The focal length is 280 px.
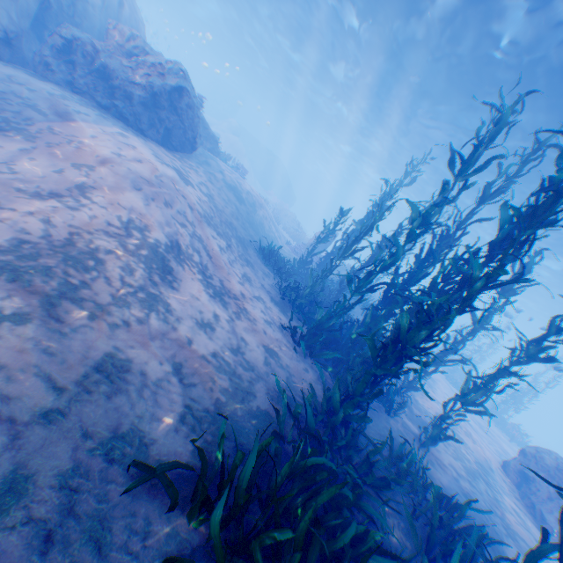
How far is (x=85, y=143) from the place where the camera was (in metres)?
6.46

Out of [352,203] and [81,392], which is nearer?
[81,392]

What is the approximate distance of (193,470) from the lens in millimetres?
2299

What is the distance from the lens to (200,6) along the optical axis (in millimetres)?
33562

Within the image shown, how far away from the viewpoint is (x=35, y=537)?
1.90 m

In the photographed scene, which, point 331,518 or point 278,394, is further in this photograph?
point 278,394

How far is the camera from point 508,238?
207 inches

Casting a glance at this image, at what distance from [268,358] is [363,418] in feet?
6.52

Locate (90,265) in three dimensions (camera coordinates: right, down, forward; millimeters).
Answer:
(-2729, -232, 4016)

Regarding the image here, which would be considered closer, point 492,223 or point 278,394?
point 278,394

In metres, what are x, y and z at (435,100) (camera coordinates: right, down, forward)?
(9.44, -11.06, 17.22)

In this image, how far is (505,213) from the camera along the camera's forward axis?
552 centimetres

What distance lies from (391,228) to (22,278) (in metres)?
68.2

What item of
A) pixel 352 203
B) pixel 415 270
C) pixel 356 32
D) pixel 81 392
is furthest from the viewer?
pixel 352 203

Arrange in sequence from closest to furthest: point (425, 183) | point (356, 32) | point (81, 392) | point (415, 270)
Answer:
point (81, 392)
point (415, 270)
point (356, 32)
point (425, 183)

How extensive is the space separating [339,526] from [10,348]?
12.5ft

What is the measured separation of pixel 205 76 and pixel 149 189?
295 ft

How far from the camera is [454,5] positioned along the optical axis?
37.9 ft

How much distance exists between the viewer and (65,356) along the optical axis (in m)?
2.92

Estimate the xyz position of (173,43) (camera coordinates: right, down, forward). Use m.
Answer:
(-26.53, -58.59, 69.31)

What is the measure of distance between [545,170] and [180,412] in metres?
21.3

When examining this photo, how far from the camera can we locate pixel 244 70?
4331 centimetres

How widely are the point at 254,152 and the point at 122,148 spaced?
41.9m
